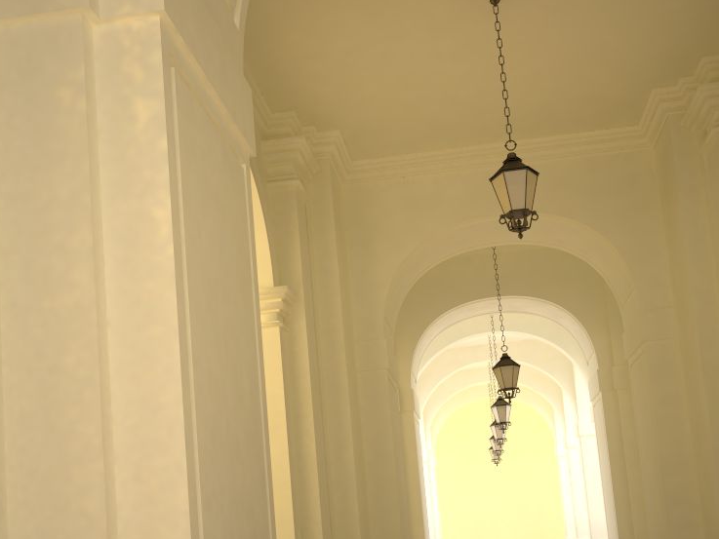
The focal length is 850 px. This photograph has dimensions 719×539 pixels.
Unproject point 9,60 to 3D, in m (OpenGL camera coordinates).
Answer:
(-1.47, 0.85, -3.91)

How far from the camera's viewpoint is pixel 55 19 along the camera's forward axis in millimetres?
3932

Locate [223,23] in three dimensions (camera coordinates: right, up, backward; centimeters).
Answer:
(-74, 133, -512)

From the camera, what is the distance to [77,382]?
346cm

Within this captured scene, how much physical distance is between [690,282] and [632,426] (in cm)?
552

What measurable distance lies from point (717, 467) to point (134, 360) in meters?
8.64

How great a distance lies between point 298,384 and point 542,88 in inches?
189

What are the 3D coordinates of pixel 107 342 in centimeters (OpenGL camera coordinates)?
(-104, -31, -359)

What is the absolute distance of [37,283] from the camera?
11.8 feet

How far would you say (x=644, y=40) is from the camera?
33.7ft

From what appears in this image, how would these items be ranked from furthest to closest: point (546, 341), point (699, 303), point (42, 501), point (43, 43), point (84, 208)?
point (546, 341) > point (699, 303) > point (43, 43) > point (84, 208) > point (42, 501)

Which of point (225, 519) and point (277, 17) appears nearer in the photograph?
point (225, 519)

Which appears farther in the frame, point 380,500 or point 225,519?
point 380,500

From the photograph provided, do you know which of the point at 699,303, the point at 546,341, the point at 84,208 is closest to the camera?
the point at 84,208

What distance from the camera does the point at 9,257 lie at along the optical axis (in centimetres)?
365

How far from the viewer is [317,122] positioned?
1159 cm

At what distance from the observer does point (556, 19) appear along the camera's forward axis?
32.0 feet

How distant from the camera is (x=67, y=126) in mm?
3781

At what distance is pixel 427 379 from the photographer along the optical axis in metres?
25.5

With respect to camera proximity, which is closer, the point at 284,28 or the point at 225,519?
the point at 225,519

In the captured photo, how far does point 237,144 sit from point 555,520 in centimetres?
3436

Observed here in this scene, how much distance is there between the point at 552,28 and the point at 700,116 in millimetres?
2367

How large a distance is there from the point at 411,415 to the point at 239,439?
12.3 meters
